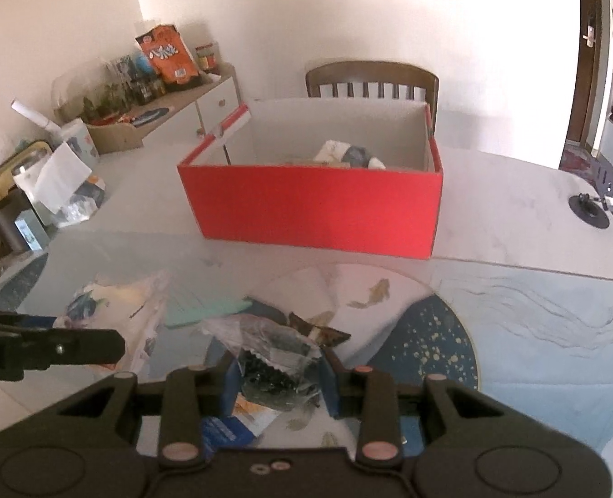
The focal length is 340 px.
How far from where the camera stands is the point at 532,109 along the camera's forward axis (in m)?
0.96

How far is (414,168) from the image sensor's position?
19.51 inches

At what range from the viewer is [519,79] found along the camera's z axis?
0.91 metres

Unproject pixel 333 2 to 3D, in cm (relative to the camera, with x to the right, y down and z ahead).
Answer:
(10.5, -82.8, 91.2)

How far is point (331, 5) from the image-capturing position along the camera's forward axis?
92.1cm

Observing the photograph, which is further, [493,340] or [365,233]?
[365,233]

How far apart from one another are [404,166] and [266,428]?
16.44 inches

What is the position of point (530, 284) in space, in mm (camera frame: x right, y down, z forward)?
(249, 33, 312)

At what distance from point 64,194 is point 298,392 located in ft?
1.89

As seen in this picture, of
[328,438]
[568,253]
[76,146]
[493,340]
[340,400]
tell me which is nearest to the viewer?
[340,400]

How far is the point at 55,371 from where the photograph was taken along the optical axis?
0.28 metres

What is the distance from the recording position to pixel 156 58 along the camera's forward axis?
955mm

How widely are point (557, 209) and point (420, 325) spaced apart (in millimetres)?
323

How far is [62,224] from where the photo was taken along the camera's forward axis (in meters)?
0.50

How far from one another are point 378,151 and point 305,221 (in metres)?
0.21

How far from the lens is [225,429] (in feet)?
0.73

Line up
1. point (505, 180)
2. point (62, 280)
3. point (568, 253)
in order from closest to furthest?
point (568, 253) → point (62, 280) → point (505, 180)

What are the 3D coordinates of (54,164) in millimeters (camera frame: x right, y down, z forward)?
(-437, -160, 460)

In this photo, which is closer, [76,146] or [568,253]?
[568,253]

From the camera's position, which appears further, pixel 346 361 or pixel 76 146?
pixel 76 146

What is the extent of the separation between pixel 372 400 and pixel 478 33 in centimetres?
122.5

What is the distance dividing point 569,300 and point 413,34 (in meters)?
1.00

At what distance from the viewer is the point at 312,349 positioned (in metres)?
0.13
